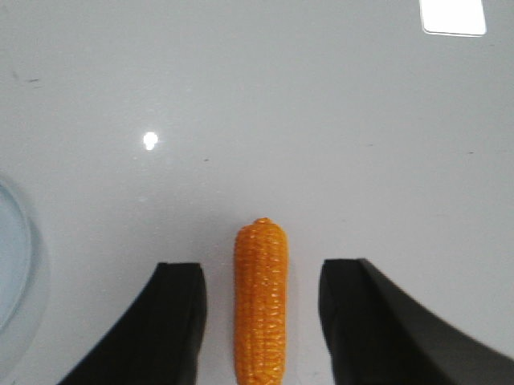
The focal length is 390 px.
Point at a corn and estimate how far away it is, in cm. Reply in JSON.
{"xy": [261, 241], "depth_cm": 30.6}
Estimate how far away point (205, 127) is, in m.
0.39
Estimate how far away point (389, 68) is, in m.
0.43
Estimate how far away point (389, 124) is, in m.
0.40
